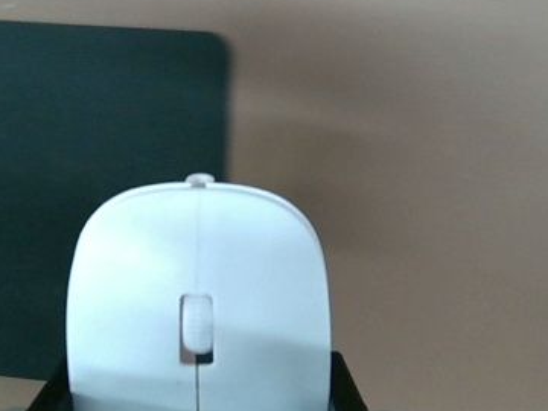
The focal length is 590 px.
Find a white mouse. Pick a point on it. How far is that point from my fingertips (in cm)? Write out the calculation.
Where the fingertips would meet: pixel (205, 377), depth: about 16.4 cm
White mouse: pixel (201, 344), depth: about 13.4 cm
Ahead = object depth - fingertip depth = 13.4 - 16.4 = -3.0 cm
Right of the fingertips: about 0.1 cm
Down from the fingertips: about -1.9 cm
Distance = sqrt(ahead^2 + right^2 + down^2) = sqrt((-3.0)^2 + 0.1^2 + (-1.9)^2) = 3.6 cm
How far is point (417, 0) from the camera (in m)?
0.256
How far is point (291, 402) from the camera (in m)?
0.138
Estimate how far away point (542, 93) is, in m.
0.264
